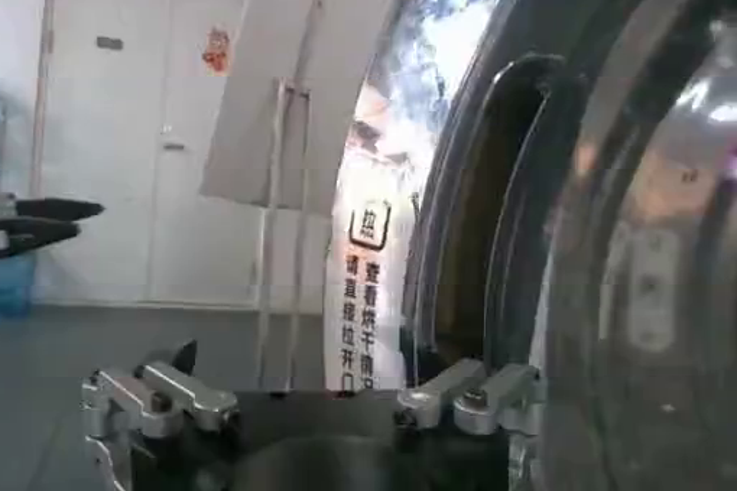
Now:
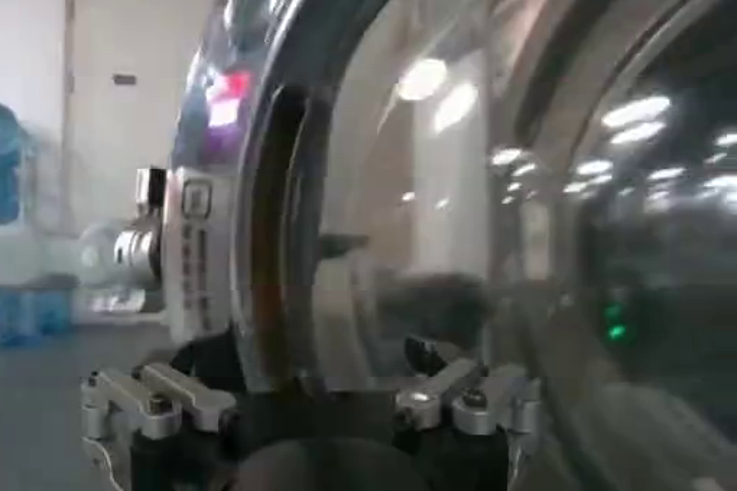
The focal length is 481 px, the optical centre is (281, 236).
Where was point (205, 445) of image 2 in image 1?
on the gripper
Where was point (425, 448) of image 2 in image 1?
on the gripper
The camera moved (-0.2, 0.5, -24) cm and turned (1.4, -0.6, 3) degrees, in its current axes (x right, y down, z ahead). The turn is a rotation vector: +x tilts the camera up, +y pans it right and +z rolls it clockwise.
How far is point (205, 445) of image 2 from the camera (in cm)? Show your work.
Match in image 1: it moves with the camera, so can't triangulate
Depth by eye: about 12.3 cm
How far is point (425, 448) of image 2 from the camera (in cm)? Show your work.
Match in image 1: it moves with the camera, so can't triangulate
Depth by eye: about 12.3 cm
